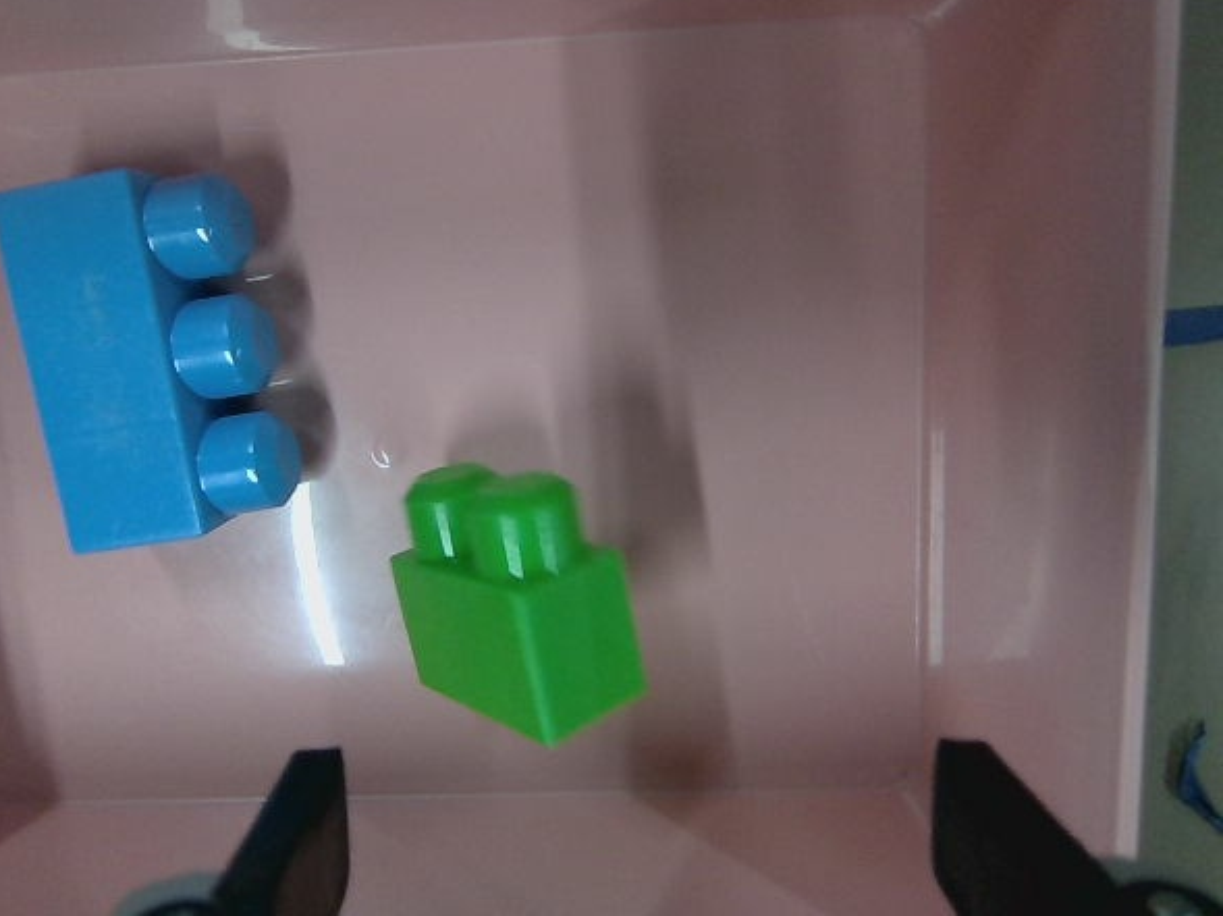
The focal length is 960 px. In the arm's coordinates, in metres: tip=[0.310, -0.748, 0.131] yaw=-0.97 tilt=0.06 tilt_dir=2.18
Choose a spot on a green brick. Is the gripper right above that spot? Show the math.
Green brick: at (518, 605)
Spot straight below the gripper: (633, 638)
Error right in the image ≈ -0.026 m
Error up in the image ≈ 0.013 m
Image right, in the arm's axes = (cos(yaw), sin(yaw)) = (cos(-0.97), sin(-0.97)) = (0.565, -0.825)
Image up, in the arm's axes = (-sin(yaw), cos(yaw)) = (0.825, 0.565)
Move = error right × image right + error up × image up = -0.026 × (0.565, -0.825) + 0.013 × (0.825, 0.565) = (-0.004, 0.029) m
Target = tip + move = (0.310, -0.748) + (-0.004, 0.029) = (0.306, -0.719) m
Length of the move = √((-0.004)² + 0.029²) = 0.029 m
Lined up (within 0.02 m)? 0.029 ≥ 0.02, so no
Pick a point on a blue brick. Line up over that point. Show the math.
Blue brick: at (121, 389)
Spot straight below the gripper: (633, 638)
Error right in the image ≈ -0.130 m
Error up in the image ≈ 0.059 m
Image right, in the arm's axes = (cos(yaw), sin(yaw)) = (cos(-0.97), sin(-0.97)) = (0.565, -0.825)
Image up, in the arm's axes = (-sin(yaw), cos(yaw)) = (0.825, 0.565)
Move = error right × image right + error up × image up = -0.130 × (0.565, -0.825) + 0.059 × (0.825, 0.565) = (-0.025, 0.141) m
Target = tip + move = (0.310, -0.748) + (-0.025, 0.141) = (0.285, -0.607) m
Length of the move = √((-0.025)² + 0.141²) = 0.143 m
Lined up already (within 0.02 m)? 0.143 ≥ 0.02, so no
